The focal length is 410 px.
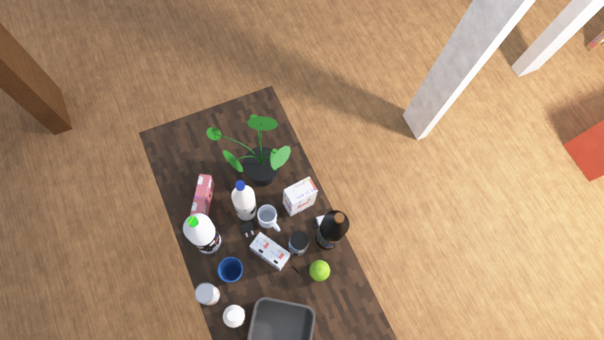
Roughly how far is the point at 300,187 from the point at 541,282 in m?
1.744

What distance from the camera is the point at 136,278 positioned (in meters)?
2.172

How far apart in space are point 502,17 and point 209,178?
1290mm

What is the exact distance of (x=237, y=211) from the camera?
1.420m

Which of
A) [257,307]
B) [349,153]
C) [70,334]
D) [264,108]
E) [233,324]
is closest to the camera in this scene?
[233,324]

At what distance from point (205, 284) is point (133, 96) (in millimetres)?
1686

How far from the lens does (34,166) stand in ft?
7.738

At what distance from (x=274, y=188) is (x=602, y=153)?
2064 mm

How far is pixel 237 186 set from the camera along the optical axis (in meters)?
1.240

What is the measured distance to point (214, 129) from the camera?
4.359ft

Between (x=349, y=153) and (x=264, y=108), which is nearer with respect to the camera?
(x=264, y=108)

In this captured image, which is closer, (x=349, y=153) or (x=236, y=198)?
(x=236, y=198)

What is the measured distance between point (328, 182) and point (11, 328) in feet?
5.988

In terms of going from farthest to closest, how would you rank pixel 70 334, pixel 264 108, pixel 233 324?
pixel 70 334 > pixel 264 108 > pixel 233 324

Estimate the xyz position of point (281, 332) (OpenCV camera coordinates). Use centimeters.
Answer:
(-7.0, 55.1, 137.7)

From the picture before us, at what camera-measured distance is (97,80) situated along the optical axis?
8.484ft

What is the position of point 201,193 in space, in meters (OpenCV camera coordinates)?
(-0.355, 0.085, 1.435)

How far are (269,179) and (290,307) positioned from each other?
1.480 ft

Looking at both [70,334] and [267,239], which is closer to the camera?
[267,239]

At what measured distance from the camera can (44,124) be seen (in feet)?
7.568

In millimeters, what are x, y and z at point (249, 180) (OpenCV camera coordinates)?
(-202, 40, 1567)

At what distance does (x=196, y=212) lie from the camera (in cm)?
141.0

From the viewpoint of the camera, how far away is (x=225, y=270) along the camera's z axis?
1421mm
